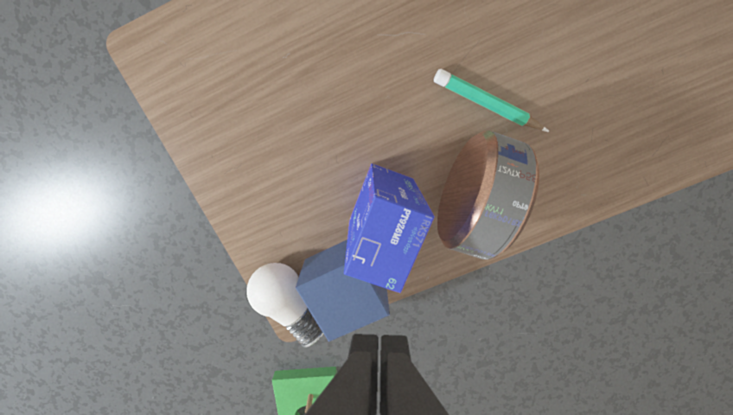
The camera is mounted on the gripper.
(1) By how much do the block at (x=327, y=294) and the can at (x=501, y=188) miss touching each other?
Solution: 5.8 centimeters
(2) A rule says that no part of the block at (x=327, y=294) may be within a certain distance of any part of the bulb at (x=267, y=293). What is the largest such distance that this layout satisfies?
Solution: 0.7 centimeters
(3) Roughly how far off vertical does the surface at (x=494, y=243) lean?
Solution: 61 deg
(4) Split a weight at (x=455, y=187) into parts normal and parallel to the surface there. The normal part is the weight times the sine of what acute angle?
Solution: 0 deg
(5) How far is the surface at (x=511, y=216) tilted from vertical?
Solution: 90 deg
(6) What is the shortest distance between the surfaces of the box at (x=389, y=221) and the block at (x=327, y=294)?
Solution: 0.8 centimeters
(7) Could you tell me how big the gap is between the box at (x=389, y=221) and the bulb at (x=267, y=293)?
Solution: 5.9 centimeters
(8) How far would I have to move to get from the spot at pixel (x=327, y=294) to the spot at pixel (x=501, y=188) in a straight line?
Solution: 14.2 centimeters
